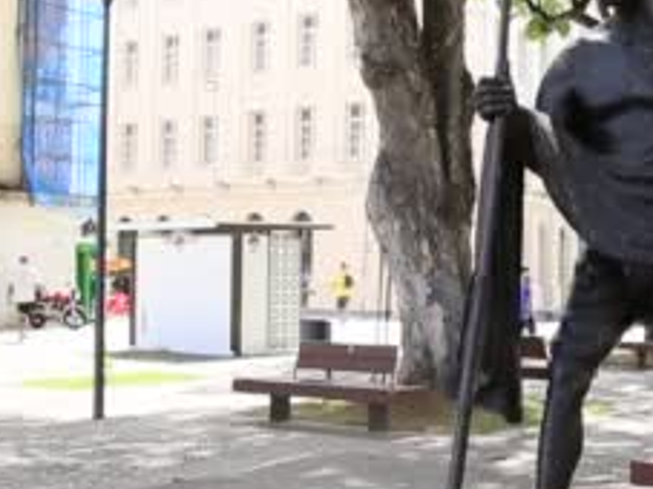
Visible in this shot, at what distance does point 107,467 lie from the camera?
10200mm

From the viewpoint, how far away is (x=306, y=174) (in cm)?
4882

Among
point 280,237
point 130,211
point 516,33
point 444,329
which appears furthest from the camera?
point 130,211

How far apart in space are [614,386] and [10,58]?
849 inches

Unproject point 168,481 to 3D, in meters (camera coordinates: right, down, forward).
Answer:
(-1.13, 1.73, 9.44)

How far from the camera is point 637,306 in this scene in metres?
3.69

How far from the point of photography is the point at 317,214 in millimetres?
48411

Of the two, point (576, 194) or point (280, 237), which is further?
point (280, 237)

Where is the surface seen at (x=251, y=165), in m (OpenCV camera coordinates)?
(-2.85, -3.10, 50.95)

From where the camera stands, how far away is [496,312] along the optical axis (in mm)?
3504

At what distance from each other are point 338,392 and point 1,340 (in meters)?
17.1

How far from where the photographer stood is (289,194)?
49.2m

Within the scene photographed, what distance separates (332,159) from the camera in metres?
47.9

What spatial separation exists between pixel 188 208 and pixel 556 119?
1951 inches

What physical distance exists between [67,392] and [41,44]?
19.3 meters

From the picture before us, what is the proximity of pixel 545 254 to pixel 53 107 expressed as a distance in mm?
21038

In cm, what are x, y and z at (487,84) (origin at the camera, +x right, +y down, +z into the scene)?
(42, -42, 331)

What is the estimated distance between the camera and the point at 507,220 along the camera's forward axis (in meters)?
3.50

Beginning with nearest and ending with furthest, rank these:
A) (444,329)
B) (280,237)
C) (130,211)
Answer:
(444,329) → (280,237) → (130,211)

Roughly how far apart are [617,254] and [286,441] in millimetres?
8337

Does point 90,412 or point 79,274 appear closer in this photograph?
point 90,412

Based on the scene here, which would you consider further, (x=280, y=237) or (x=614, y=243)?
(x=280, y=237)

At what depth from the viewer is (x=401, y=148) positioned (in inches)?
496
